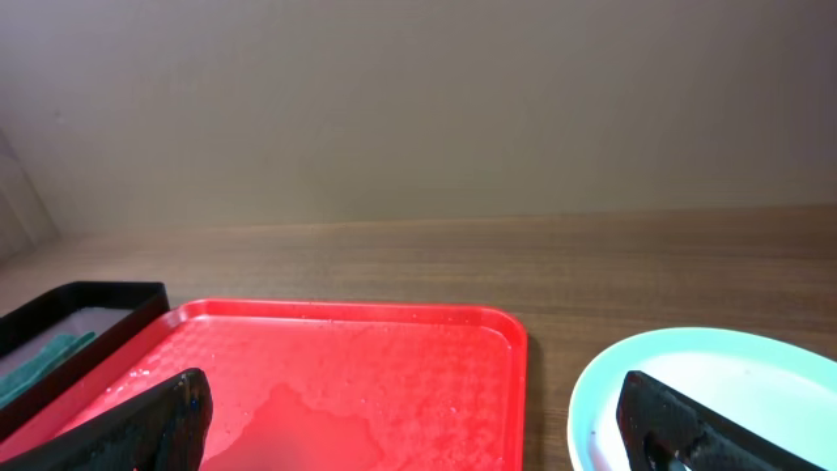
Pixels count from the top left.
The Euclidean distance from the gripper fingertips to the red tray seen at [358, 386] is 28.0 centimeters.
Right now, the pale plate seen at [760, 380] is 30.8 centimeters from the gripper tips.
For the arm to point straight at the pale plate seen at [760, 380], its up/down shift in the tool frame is 13.7 centimeters down.
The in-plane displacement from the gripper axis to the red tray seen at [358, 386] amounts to 4.8 centimeters left and 19.2 centimeters down.
